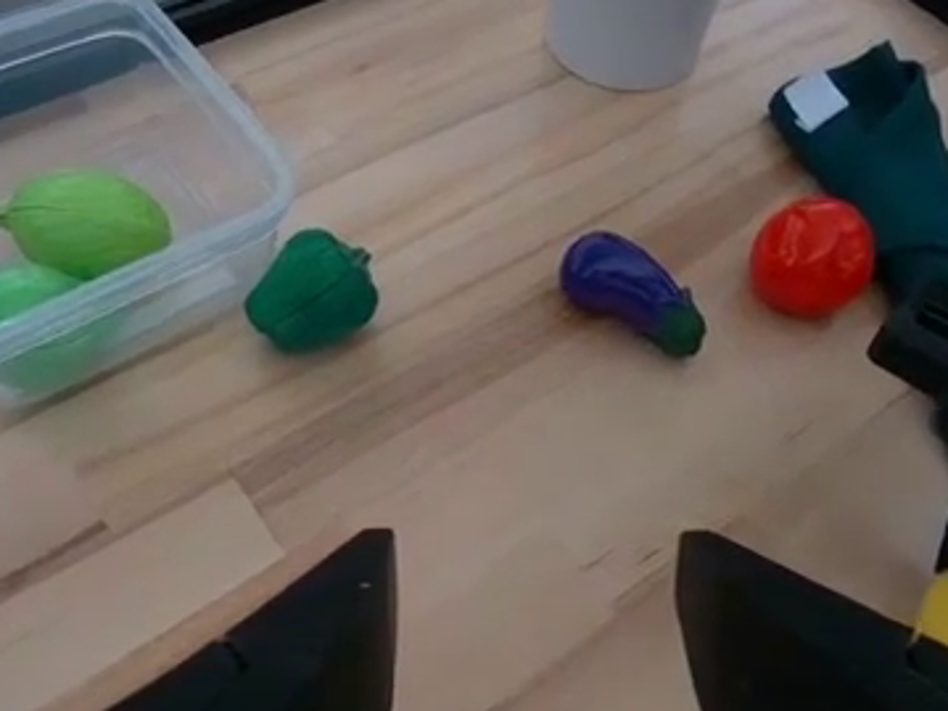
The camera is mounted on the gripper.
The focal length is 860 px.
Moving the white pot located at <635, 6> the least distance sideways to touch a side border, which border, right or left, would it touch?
right
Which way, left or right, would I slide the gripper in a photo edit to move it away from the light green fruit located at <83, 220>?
right
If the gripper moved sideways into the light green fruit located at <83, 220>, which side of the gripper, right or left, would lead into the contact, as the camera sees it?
left
